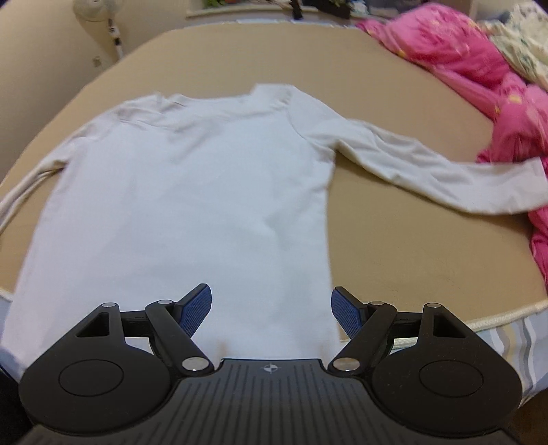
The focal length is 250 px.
Between the white long-sleeved shirt seen at (192, 191) and the fan stand seen at (116, 37), the more distant from the lens is the fan stand.
The estimated distance from the point at (244, 200) to the white long-sleeved shirt seen at (192, 191) is 6.7 centimeters.
The distance between the lens and the point at (368, 31) is 102.5 centimeters.
The point at (237, 14) appears at a camera distance of 147.3 centimeters.
The fan stand seen at (116, 37) lies at a distance from the point at (368, 31) of about 189.5 centimeters.
In the real scene, the point at (237, 14) and the point at (423, 299) are separated by 220.6 centimeters, point to point.
Measured from the camera, the point at (244, 200) sits behind the point at (398, 297) by 6.6 centimeters.
Of the two, the point at (423, 299) and the point at (128, 50), the one nearest the camera is the point at (423, 299).
